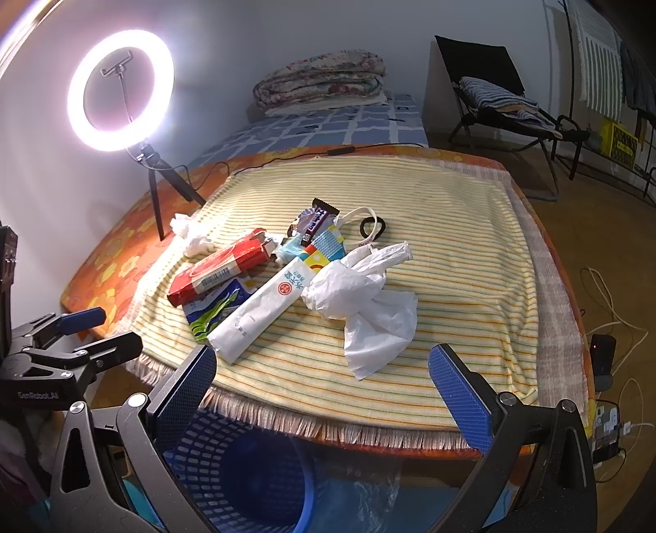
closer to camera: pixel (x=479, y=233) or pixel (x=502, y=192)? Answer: Checking pixel (x=479, y=233) against pixel (x=502, y=192), the one with less depth is pixel (x=479, y=233).
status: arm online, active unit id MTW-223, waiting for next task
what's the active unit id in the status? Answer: the active unit id is MTW-223.
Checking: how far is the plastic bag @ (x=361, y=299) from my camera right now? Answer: The range from the camera to the plastic bag @ (x=361, y=299) is 22.1 centimetres.
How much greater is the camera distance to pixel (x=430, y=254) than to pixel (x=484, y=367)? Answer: The depth of pixel (x=430, y=254) exceeds that of pixel (x=484, y=367) by 10.1 centimetres.
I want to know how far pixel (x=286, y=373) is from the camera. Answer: The depth at pixel (x=286, y=373) is 22.4 centimetres.
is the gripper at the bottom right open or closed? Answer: it's open, with its jaws spread wide apart.
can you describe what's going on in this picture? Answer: a robot with black grippers is facing a table covered with a striped yellowish cloth, with a pile of packets, a white tube and a crumpled white bag in the middle. a lit ring light on a tripod stands on the left, and there's a bed with folded bedding behind the table. a black chair with a striped cloth on it sits at the back right, and a blue basket is below the table edge.
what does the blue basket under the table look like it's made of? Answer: it looks like it's made of plastic.
